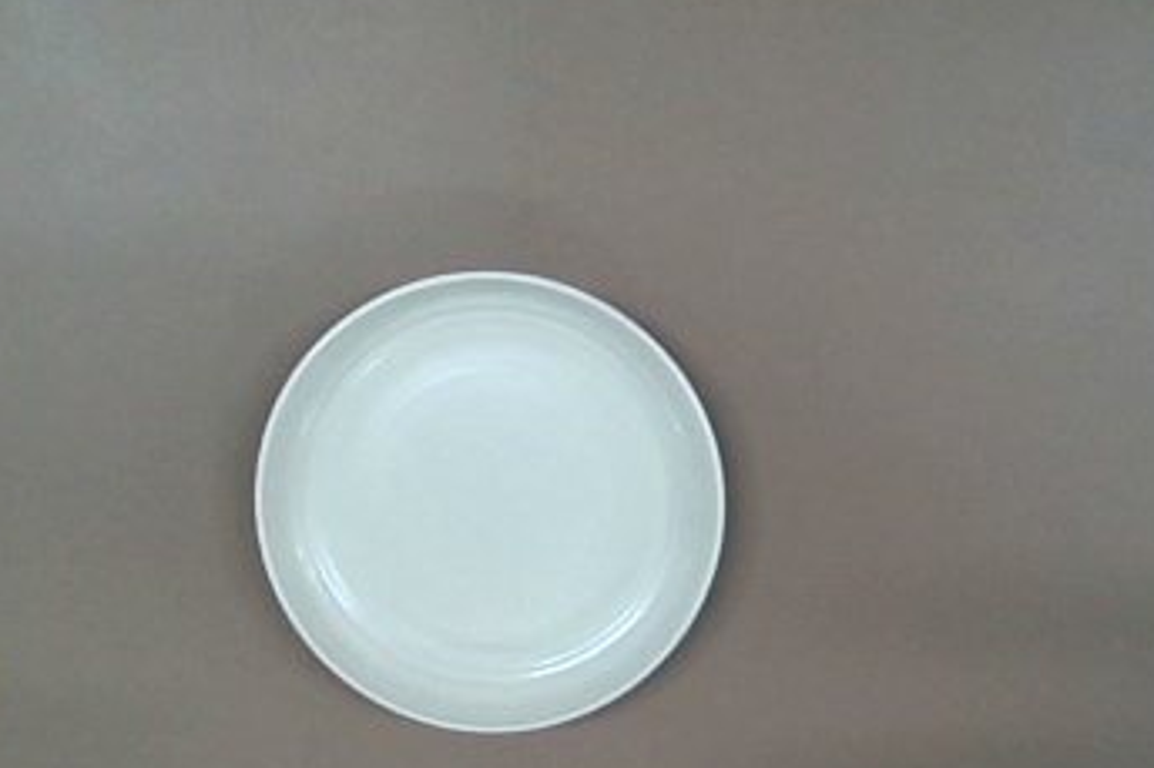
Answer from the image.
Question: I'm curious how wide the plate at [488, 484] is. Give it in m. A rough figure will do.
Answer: 0.20

